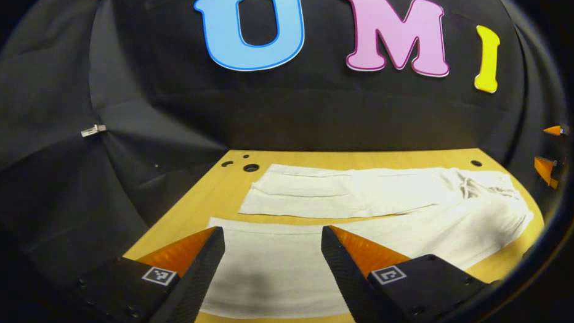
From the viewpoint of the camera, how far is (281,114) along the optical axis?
60.0 cm

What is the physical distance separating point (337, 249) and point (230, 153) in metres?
0.700

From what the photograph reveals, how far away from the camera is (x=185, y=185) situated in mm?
768

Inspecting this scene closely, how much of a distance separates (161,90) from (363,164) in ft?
2.507

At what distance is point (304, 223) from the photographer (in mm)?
398

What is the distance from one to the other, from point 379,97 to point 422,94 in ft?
0.499

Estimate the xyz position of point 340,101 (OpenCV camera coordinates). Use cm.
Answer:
(16.1, -19.6, 53.8)

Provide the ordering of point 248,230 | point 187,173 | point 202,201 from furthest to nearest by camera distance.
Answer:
point 187,173
point 202,201
point 248,230

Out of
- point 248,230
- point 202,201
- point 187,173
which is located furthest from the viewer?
point 187,173

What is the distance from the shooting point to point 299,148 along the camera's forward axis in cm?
69.0

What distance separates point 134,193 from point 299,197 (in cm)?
65.1

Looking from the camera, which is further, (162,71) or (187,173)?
(187,173)

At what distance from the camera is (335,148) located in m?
0.667

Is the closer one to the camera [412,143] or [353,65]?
[353,65]

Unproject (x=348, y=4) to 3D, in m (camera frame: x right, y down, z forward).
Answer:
(0.181, -0.468, 0.347)

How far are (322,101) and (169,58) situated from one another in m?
0.538

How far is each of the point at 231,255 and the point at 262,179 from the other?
288mm

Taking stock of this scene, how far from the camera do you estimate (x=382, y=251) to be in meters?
0.109

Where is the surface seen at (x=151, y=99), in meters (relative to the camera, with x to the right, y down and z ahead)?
(-0.513, -0.253, 0.581)

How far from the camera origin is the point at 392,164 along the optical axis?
57.9 centimetres

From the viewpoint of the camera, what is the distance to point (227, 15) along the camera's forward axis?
1.290ft

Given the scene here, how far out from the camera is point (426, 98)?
1.556 feet

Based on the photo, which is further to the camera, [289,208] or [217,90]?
[217,90]
